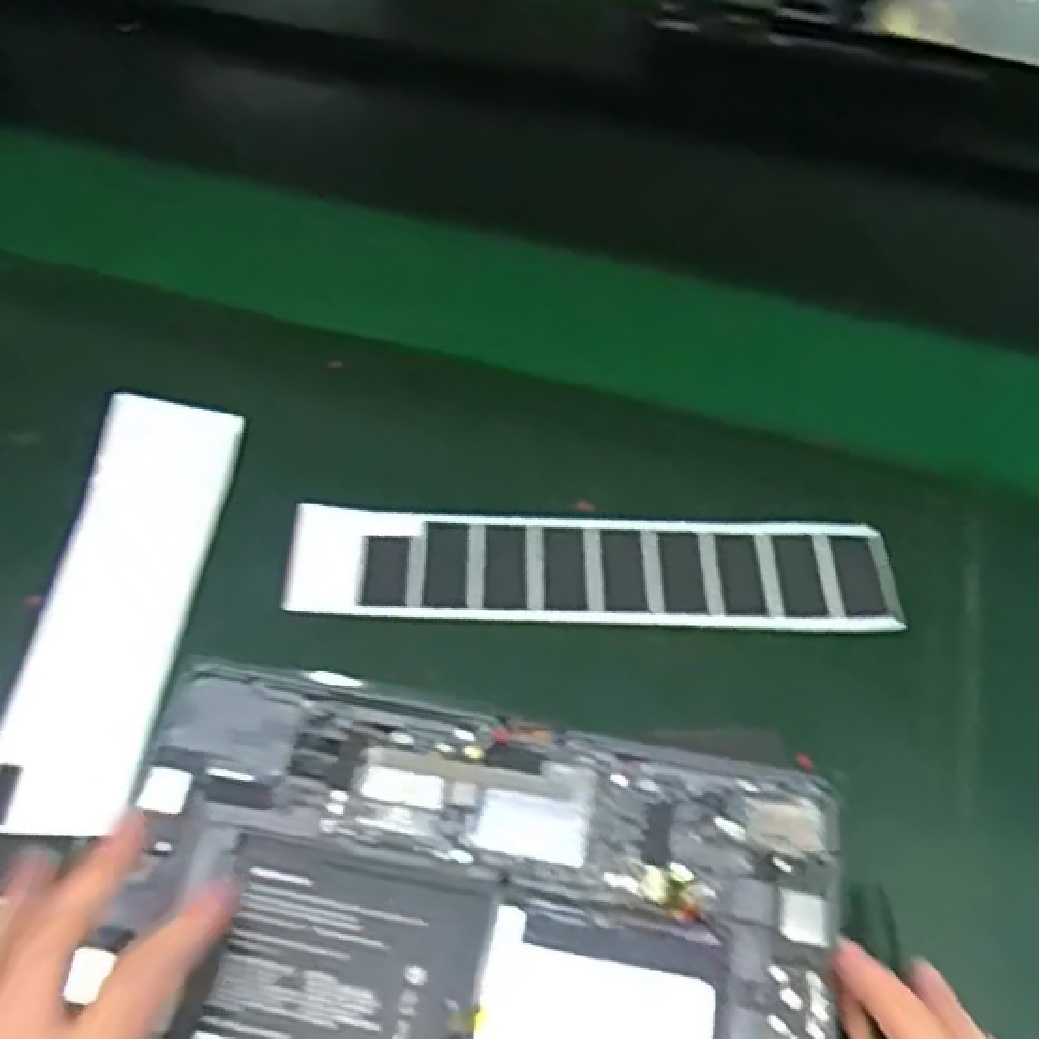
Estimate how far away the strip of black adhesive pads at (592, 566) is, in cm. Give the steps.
Endpoints: (288, 559), (893, 581)
Actual size ~ 27.6 cm
Size in the image = sqrt((893 - 288)**2 + (581 - 559)**2) = 605 px
Focal length ~ 1090 px
Depth = focal length * actual size / size in the image = 1090 * 27.6 / 605 = 49.7 cm
